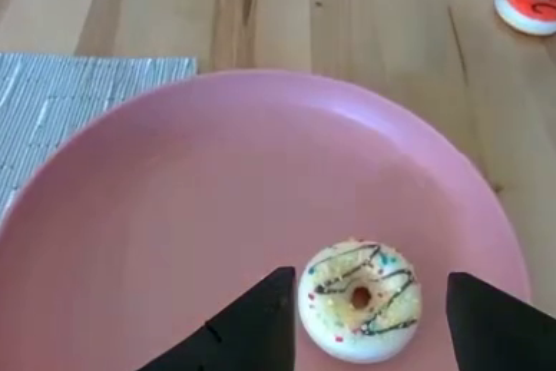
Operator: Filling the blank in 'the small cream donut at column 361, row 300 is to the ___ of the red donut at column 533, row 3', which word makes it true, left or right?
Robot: Left
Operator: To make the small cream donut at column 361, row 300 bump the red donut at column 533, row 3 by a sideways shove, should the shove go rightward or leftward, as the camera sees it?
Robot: Rightward
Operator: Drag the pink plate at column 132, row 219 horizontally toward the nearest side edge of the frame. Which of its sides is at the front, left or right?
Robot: Left
